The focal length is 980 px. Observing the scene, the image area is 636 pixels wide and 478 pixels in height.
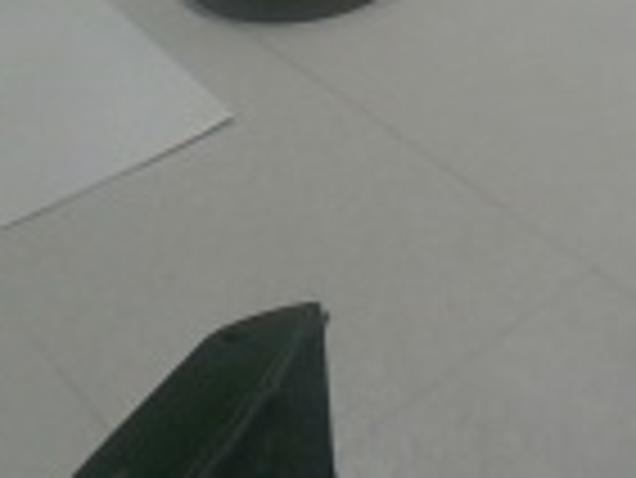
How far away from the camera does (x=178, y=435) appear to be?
0.258 feet

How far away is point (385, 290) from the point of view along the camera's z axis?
0.664ft

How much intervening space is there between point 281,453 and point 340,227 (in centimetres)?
13.4

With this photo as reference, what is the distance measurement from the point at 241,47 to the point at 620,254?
0.128m

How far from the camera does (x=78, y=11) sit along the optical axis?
308mm

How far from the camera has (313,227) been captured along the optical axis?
0.221 metres

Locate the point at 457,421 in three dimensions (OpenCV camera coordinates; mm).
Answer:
(25, 33, 175)

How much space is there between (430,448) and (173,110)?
12.6 centimetres

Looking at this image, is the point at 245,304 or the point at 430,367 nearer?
the point at 430,367

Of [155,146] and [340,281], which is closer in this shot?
[340,281]

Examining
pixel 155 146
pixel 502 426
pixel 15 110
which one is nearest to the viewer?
pixel 502 426

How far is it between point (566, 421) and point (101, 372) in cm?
9.0

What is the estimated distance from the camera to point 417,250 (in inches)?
8.25

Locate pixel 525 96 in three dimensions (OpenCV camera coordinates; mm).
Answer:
(52, -36, 243)

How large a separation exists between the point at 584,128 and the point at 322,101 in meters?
0.067

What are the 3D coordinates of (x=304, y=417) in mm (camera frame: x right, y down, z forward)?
(-1, 16, 93)

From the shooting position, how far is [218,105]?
0.261 meters

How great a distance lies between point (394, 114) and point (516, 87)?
31mm

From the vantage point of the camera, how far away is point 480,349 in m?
0.186

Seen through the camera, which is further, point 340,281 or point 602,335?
point 340,281

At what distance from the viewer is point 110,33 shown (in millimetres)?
297

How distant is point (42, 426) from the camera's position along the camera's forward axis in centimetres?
19.4

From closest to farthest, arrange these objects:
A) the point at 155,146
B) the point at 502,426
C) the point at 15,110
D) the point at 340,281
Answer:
1. the point at 502,426
2. the point at 340,281
3. the point at 155,146
4. the point at 15,110
